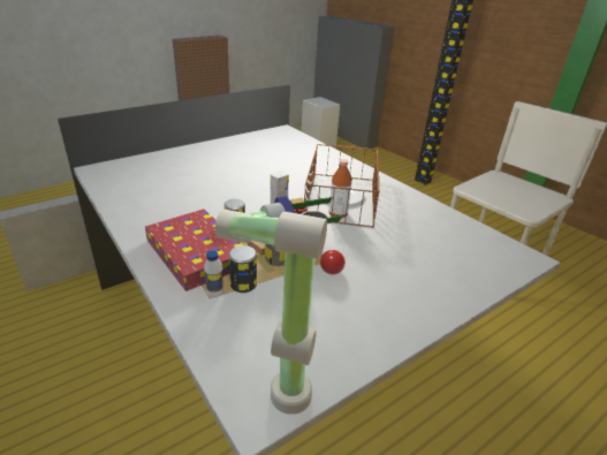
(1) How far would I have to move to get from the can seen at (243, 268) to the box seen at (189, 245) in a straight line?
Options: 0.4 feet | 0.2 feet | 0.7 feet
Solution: 0.7 feet
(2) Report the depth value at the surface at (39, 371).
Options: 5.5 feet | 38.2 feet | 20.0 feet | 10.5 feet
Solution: 5.5 feet
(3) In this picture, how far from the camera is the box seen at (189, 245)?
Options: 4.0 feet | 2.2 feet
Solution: 4.0 feet
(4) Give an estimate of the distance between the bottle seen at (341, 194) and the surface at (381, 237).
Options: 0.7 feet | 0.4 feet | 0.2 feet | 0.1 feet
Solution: 0.7 feet
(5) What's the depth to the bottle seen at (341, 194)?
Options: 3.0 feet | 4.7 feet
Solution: 4.7 feet
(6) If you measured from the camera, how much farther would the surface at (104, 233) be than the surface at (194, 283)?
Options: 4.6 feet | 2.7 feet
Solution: 2.7 feet
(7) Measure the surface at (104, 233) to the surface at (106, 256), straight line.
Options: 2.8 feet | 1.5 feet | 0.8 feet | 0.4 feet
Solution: 0.4 feet
